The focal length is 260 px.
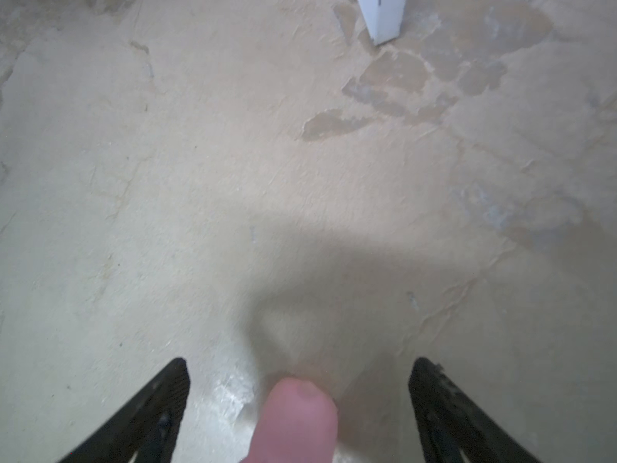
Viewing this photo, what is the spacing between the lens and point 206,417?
122 mm

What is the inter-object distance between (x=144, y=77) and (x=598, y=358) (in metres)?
0.250

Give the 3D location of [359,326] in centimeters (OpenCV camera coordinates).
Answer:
(2.2, 3.9, 11.5)

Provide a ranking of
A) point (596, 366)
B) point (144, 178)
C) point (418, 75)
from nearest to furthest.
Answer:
point (596, 366) < point (418, 75) < point (144, 178)

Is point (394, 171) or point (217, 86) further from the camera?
point (217, 86)

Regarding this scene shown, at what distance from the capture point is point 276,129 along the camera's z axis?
0.134 m

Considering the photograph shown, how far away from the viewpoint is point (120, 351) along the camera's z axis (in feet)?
0.439

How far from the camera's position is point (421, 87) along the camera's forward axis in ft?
0.404

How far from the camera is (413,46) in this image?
0.126 meters

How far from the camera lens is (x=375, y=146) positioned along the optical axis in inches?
4.86

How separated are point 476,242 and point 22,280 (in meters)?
0.247

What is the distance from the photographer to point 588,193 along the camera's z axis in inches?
4.17

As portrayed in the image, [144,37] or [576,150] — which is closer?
[576,150]

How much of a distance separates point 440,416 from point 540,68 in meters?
0.137

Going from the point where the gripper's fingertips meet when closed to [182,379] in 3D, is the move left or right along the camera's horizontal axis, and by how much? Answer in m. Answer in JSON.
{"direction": "left", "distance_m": 0.040}

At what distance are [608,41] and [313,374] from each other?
18.1cm

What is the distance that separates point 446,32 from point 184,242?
161 mm

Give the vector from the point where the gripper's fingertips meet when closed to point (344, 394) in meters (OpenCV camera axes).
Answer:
(0.019, 0.016, 0.017)

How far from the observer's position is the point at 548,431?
0.325ft

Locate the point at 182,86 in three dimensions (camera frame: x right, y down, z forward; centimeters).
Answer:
(-7.4, -7.9, 14.8)

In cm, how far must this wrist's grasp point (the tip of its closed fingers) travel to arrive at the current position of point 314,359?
2.3

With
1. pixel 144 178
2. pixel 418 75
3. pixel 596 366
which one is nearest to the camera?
pixel 596 366

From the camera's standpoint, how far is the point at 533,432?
10.0 cm

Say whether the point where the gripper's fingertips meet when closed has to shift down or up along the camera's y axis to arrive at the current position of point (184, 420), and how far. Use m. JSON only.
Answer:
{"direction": "down", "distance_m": 0.035}

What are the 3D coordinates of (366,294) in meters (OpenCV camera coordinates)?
(0.025, 0.026, 0.116)

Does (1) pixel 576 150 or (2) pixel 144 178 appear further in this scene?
(2) pixel 144 178

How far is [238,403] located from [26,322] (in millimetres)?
138
